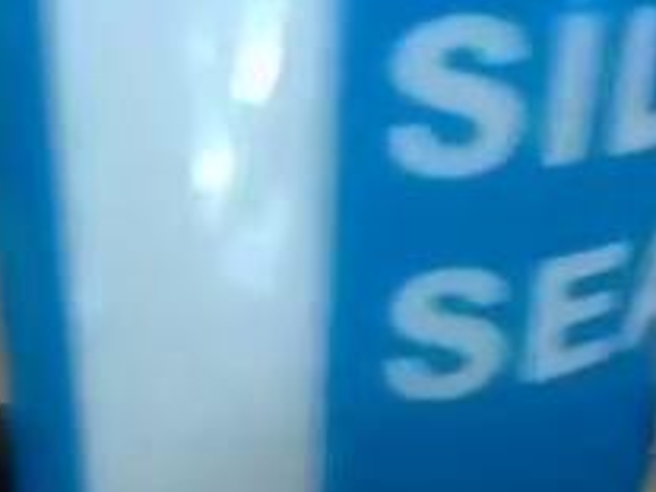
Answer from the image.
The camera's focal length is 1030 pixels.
How much distance lies between the surface at (594, 198) and the surface at (194, 49), point to point? Roughly is fine.

1 inch.

Find the depth of the surface at (77, 274).
a. 5 inches b. 3 inches

b

How far into the scene is the surface at (527, 480), counting from the camera?
a. 3 inches b. 5 inches

a

Compute the depth of the surface at (375, 290) in camera coordinates.
a. 4 inches b. 3 inches c. 2 inches d. 1 inch

b

